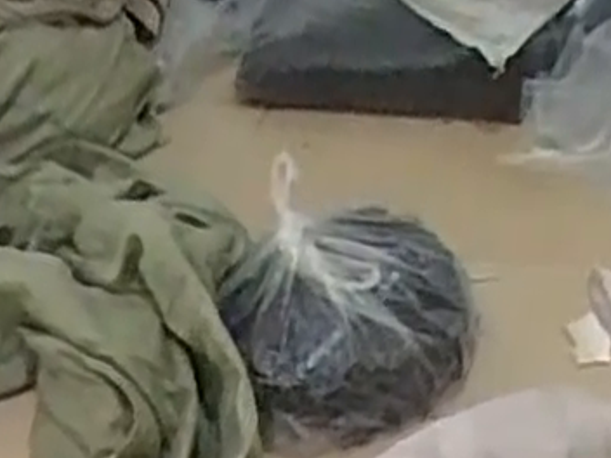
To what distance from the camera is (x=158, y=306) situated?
3.693 feet

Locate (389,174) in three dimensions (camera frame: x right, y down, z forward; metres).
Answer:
(0.107, -0.069, 1.502)

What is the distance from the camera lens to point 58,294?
3.717 feet

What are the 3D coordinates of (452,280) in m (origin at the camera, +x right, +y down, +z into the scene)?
(0.140, 0.049, 1.114)

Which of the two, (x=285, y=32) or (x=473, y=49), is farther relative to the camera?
(x=285, y=32)

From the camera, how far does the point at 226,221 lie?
1.209 meters

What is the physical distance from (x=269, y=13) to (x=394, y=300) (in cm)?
65.8

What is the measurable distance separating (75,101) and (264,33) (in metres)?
0.286

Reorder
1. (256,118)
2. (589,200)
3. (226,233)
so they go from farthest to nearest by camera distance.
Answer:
(256,118), (589,200), (226,233)

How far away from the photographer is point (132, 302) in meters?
1.139

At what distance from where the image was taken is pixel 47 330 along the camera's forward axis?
1.152 metres

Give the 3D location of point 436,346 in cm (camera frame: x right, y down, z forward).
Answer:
(12.3, 11.0, 109.8)

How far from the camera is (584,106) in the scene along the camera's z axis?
1.362 metres

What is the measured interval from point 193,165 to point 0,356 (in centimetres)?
54.9

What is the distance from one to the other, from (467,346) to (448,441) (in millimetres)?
254

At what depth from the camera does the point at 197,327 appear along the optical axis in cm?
110.3

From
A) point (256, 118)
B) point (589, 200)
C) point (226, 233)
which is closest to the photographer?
point (226, 233)

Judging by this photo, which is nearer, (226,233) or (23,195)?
(226,233)

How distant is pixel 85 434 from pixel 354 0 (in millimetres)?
673

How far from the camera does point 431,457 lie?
2.794ft

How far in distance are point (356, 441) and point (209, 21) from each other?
80.3 cm

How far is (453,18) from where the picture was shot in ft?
4.549
